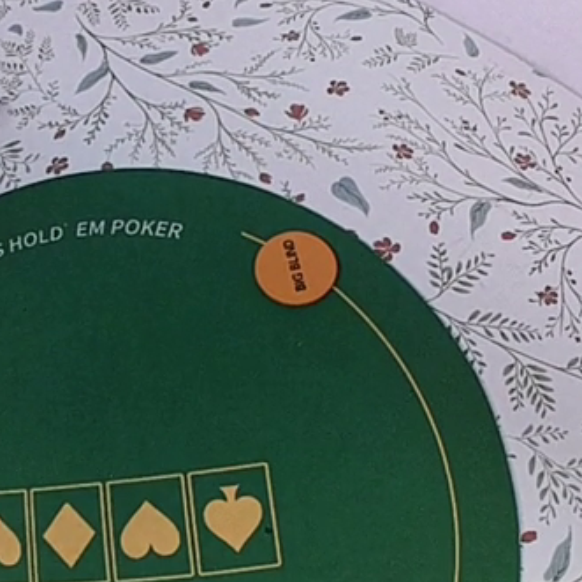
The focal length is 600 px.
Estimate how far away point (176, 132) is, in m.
0.408
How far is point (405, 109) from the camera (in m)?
0.404
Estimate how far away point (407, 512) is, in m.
0.296
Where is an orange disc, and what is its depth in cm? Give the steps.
Location: (298, 264)
Opposite edges: (255, 268), (336, 268)
Size in pixels = 336 - 255 = 81 px
Actual size ≈ 4.8 cm
Depth = focal length × actual size / size in pixels = 600 × 4.8 / 81 = 35.6 cm
